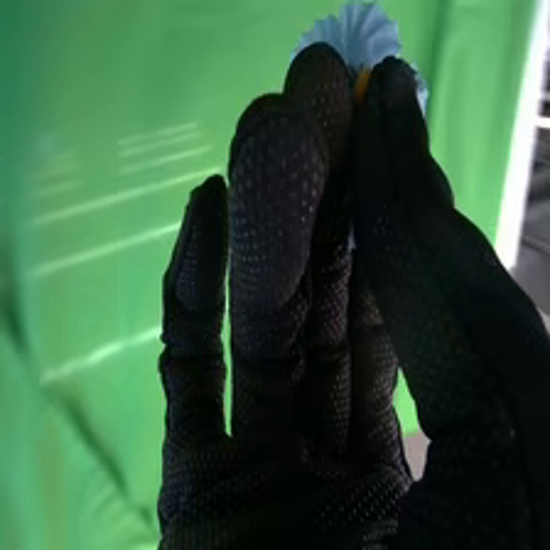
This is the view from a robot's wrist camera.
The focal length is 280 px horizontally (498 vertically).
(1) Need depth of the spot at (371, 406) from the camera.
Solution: 10.4 cm
